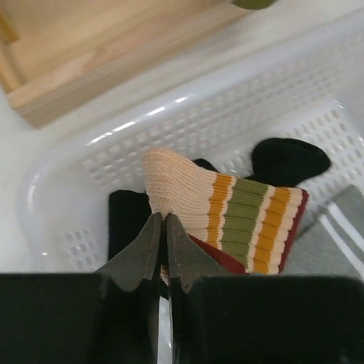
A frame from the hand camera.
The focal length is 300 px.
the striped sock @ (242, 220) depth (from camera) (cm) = 22.7
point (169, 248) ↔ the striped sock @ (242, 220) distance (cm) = 13.7
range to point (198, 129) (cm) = 24.7
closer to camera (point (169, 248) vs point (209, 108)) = point (169, 248)
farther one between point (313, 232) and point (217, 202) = point (313, 232)
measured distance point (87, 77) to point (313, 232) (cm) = 25.0
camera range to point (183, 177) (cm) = 17.3
